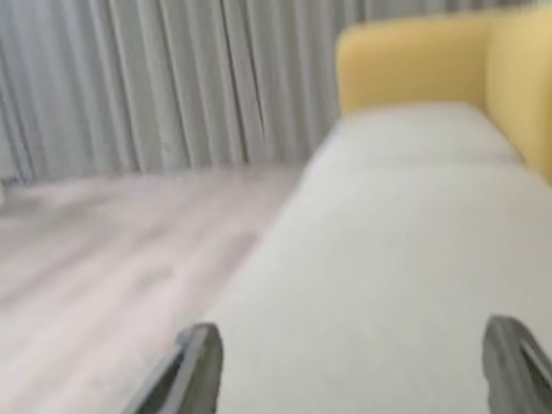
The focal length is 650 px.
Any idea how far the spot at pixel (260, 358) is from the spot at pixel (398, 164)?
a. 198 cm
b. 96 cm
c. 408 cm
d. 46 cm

b

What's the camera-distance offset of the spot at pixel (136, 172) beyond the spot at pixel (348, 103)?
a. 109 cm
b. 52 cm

a

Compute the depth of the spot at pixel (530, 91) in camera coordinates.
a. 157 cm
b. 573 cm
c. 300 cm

a

